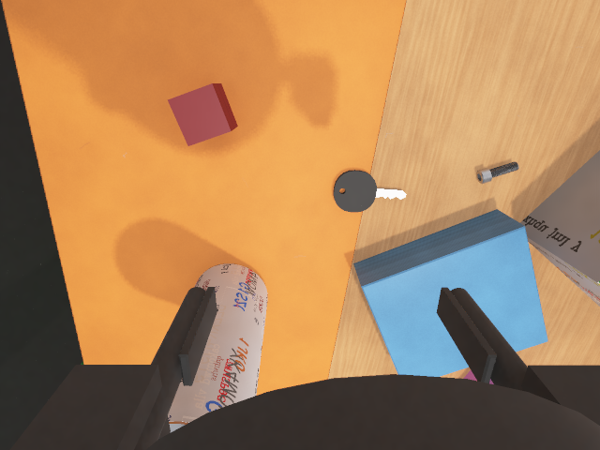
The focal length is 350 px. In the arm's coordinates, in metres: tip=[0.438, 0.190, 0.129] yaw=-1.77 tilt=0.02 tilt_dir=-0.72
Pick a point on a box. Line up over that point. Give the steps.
Box: pixel (451, 262)
Going straight down, the gripper lands at: (309, 186)
Error right in the image ≈ 0.086 m
Error up in the image ≈ -0.039 m
Image right, in the arm's axes = (cos(yaw), sin(yaw)) = (cos(-1.77), sin(-1.77)) = (-0.198, -0.980)
Image up, in the arm's axes = (-sin(yaw), cos(yaw)) = (0.980, -0.198)
Move = error right · image right + error up · image up = 0.086 · (-0.198, -0.980) + (-0.039) · (0.980, -0.198) = (-0.055, -0.077) m
New position = tip + move = (0.438, 0.190) + (-0.055, -0.077) = (0.383, 0.113) m
Length of the move = √((-0.055)² + (-0.077)²) = 0.095 m
Lined up before moving (within 0.02 m)? 0.095 ≥ 0.02, so no
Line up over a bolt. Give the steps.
Bolt: pixel (499, 171)
Going straight down, the gripper lands at: (309, 186)
Error right in the image ≈ 0.119 m
Error up in the image ≈ 0.014 m
Image right, in the arm's axes = (cos(yaw), sin(yaw)) = (cos(-1.77), sin(-1.77)) = (-0.198, -0.980)
Image up, in the arm's axes = (-sin(yaw), cos(yaw)) = (0.980, -0.198)
Move = error right · image right + error up · image up = 0.119 · (-0.198, -0.980) + 0.014 · (0.980, -0.198) = (-0.010, -0.119) m
New position = tip + move = (0.438, 0.190) + (-0.010, -0.119) = (0.428, 0.071) m
Length of the move = √((-0.010)² + (-0.119)²) = 0.119 m
Lined up before moving (within 0.02 m)? 0.119 ≥ 0.02, so no
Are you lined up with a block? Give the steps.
Block: pixel (203, 113)
Going straight down, the gripper lands at: (309, 186)
Error right in the image ≈ -0.060 m
Error up in the image ≈ 0.047 m
Image right, in the arm's axes = (cos(yaw), sin(yaw)) = (cos(-1.77), sin(-1.77)) = (-0.198, -0.980)
Image up, in the arm's axes = (-sin(yaw), cos(yaw)) = (0.980, -0.198)
Move = error right · image right + error up · image up = -0.060 · (-0.198, -0.980) + 0.047 · (0.980, -0.198) = (0.058, 0.049) m
New position = tip + move = (0.438, 0.190) + (0.058, 0.049) = (0.496, 0.239) m
Length of the move = √(0.058² + 0.049²) = 0.076 m
Lined up (within 0.02 m)? 0.076 ≥ 0.02, so no
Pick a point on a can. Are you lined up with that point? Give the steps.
Can: pixel (226, 345)
Going straight down, the gripper lands at: (309, 186)
Error right in the image ≈ -0.043 m
Error up in the image ≈ -0.058 m
Image right, in the arm's axes = (cos(yaw), sin(yaw)) = (cos(-1.77), sin(-1.77)) = (-0.198, -0.980)
Image up, in the arm's axes = (-sin(yaw), cos(yaw)) = (0.980, -0.198)
Move = error right · image right + error up · image up = -0.043 · (-0.198, -0.980) + (-0.058) · (0.980, -0.198) = (-0.048, 0.054) m
New position = tip + move = (0.438, 0.190) + (-0.048, 0.054) = (0.390, 0.244) m
Length of the move = √((-0.048)² + 0.054²) = 0.072 m
Lined up (within 0.02 m)? 0.072 ≥ 0.02, so no
